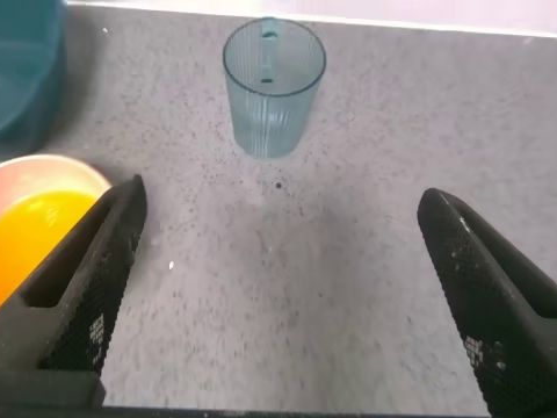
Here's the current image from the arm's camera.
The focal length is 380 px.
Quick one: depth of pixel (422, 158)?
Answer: 0.407 metres.
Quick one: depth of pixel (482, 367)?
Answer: 0.091 metres.
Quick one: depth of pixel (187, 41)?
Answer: 0.449 metres.
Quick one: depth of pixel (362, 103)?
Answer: 0.430 metres.
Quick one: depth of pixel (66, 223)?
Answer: 0.321 metres.
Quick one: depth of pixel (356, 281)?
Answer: 0.349 metres.
